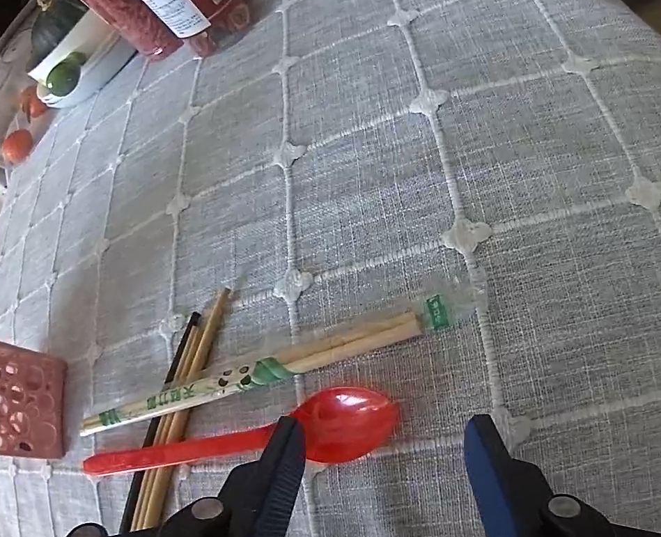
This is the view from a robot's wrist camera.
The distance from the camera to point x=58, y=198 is 31.7 cm.
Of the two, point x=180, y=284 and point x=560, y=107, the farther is point x=180, y=284.
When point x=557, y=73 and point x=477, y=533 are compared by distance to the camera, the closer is point x=477, y=533.
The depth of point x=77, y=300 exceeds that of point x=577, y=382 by 13.9 cm.
